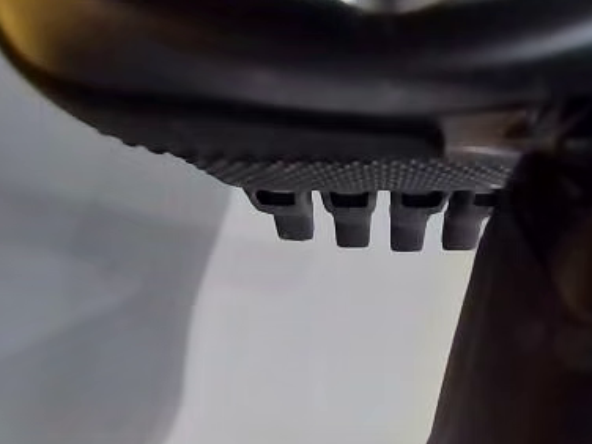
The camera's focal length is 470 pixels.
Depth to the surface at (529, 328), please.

Around 4.8cm.

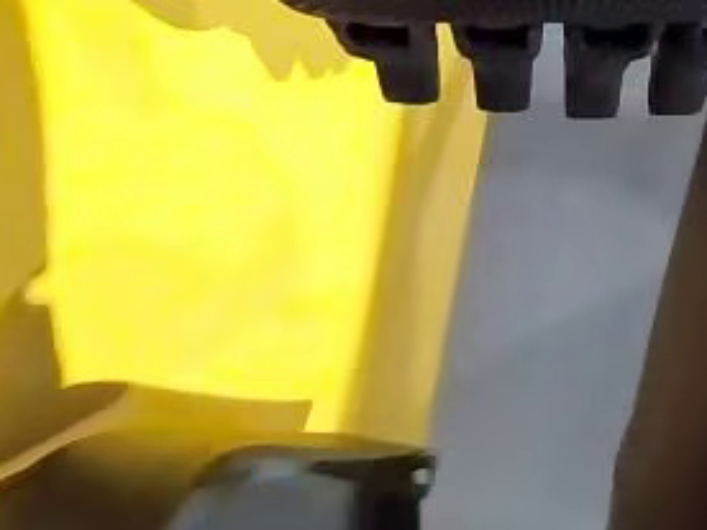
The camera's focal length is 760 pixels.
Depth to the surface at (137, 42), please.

Around 16.6cm.

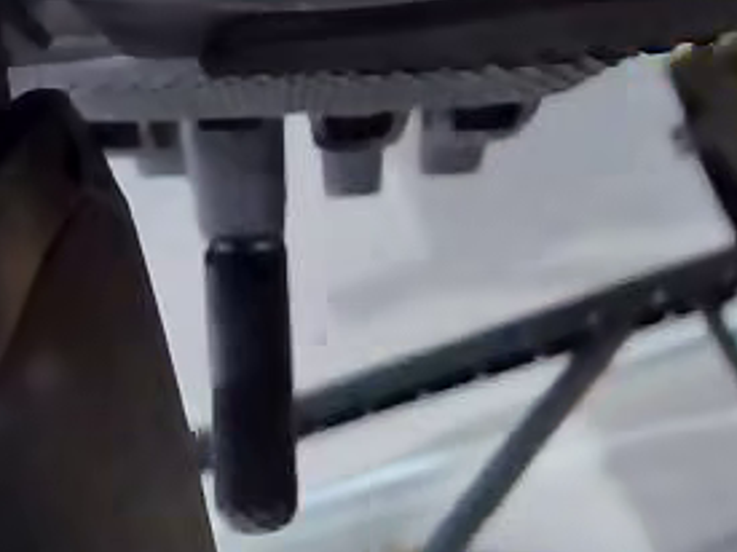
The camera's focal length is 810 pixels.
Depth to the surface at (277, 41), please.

Around 7.1cm.

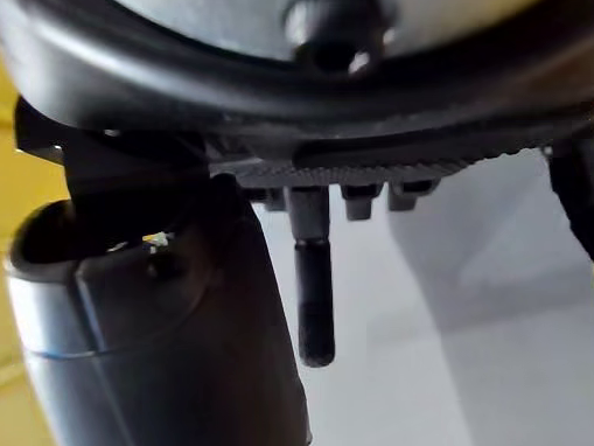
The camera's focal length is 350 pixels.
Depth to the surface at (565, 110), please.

Around 6.7cm.

